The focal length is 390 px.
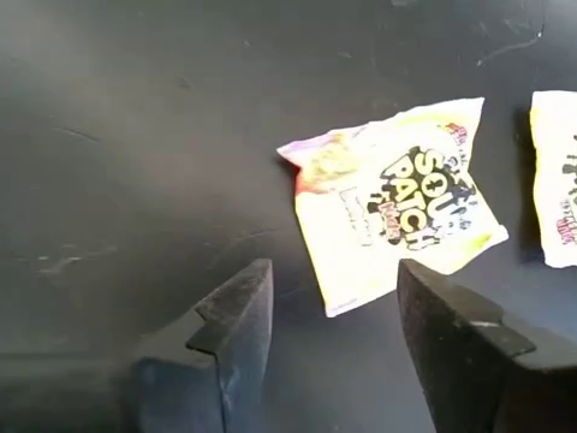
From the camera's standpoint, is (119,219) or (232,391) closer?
(232,391)

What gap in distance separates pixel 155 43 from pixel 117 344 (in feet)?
0.38

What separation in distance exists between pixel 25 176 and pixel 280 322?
0.11m

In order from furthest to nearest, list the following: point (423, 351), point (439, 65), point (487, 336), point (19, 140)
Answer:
point (439, 65), point (19, 140), point (423, 351), point (487, 336)

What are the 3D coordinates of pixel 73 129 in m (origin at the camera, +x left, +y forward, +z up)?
(0.080, 0.147, 0.033)

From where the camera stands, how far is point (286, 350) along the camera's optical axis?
15.0 cm

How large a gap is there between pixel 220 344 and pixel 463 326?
0.143ft

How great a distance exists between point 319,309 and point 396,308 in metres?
0.03

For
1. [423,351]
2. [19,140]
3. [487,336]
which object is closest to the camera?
[487,336]

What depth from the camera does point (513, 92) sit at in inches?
6.83

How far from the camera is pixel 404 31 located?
6.64 inches

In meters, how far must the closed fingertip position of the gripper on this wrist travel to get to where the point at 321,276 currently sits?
0.04

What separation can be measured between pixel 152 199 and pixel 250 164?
0.04 m

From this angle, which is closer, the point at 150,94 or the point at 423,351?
the point at 423,351

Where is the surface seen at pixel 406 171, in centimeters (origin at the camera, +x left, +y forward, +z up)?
(-4.4, 14.4, 1.7)

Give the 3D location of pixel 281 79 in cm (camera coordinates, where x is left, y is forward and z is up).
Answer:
(0.3, 15.9, 5.6)

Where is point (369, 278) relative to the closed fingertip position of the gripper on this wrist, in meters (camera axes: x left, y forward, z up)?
(-0.019, 0.043, -0.006)

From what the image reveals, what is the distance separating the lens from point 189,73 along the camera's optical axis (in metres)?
0.15

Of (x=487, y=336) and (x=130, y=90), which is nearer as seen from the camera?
(x=487, y=336)

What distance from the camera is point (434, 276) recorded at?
9.1cm

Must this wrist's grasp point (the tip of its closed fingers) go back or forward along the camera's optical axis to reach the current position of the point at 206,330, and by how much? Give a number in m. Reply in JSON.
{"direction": "back", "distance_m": 0.043}

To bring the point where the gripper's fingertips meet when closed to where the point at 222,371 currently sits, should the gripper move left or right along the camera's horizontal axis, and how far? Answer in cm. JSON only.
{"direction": "left", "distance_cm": 2.3}

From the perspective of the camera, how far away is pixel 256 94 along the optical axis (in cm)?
15.7

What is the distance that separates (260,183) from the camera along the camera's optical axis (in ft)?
0.51

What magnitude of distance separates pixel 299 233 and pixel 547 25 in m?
0.15

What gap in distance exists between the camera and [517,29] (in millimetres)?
177

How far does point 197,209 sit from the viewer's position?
15.0 cm
